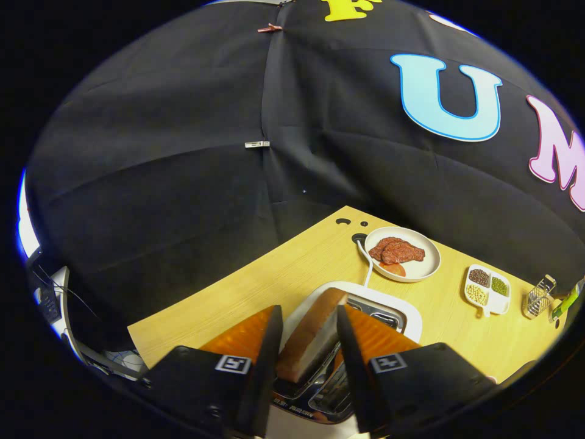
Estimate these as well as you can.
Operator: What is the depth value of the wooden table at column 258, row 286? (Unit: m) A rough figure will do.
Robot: Looks like 0.38 meters.
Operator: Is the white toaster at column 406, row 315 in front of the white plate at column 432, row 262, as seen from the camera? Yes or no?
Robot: Yes
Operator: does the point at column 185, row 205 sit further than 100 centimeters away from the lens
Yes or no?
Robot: No
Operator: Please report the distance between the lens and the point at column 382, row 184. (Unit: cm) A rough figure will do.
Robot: The point at column 382, row 184 sits about 58 centimeters away.
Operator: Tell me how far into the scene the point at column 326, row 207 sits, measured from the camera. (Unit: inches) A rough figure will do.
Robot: It's about 31 inches away.
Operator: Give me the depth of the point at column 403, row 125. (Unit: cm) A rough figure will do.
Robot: I'd say 44 centimeters.
